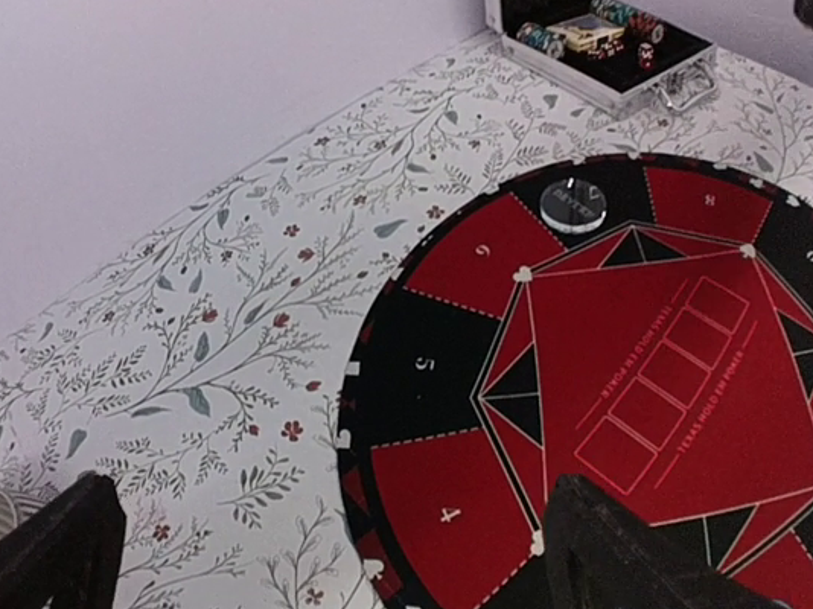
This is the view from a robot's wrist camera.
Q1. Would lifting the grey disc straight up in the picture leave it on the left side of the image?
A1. No.

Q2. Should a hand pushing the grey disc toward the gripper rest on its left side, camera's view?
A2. No.

